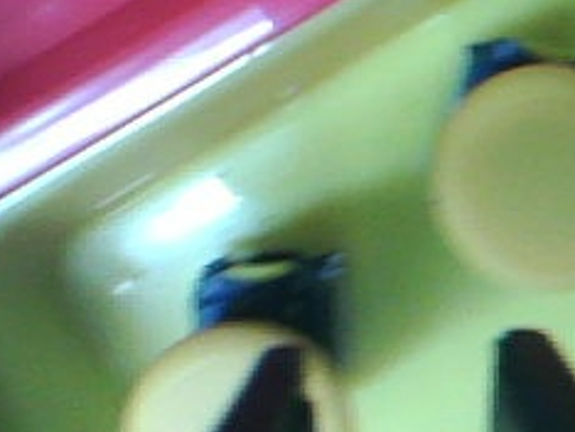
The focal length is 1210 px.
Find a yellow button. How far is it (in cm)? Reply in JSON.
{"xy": [551, 163], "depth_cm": 19.8}
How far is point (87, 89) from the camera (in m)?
0.244
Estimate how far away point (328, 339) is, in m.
0.246
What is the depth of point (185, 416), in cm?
20.2
